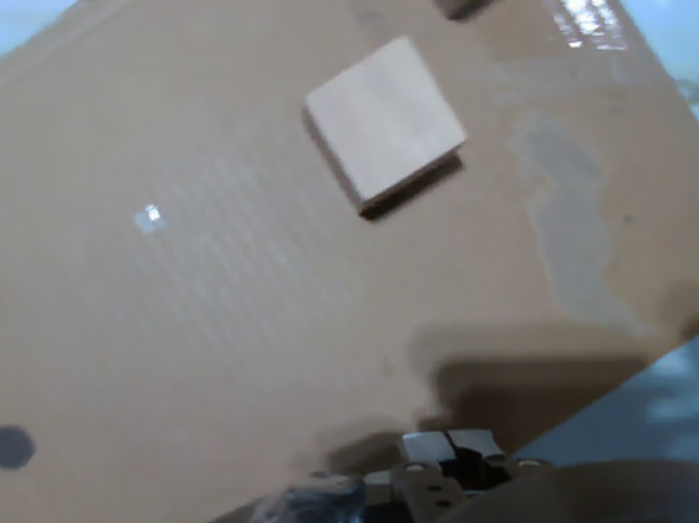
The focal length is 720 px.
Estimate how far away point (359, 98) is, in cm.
28.9
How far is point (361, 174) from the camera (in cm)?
29.0
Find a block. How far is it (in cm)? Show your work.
Position in the image: (383, 121)
Opposite edges: (348, 69), (418, 178)
Apparent size = sqrt((418 - 348)^2 + (178 - 69)^2) = 130 px
Actual size ≈ 5.2 cm
Depth = focal length * actual size / apparent size = 720 * 5.2 / 130 = 28.8 cm
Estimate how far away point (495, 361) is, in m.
0.337
